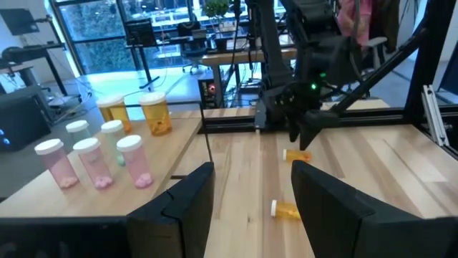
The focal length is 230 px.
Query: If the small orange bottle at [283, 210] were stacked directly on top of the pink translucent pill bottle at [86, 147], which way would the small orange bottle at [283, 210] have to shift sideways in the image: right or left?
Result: left
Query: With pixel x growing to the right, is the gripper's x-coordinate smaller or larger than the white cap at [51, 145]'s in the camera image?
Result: larger
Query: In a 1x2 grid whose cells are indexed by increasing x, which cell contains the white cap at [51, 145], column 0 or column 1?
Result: column 0
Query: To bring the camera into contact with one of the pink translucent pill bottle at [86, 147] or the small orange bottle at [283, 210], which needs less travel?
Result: the pink translucent pill bottle
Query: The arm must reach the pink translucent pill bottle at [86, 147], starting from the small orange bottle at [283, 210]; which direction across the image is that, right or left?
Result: left
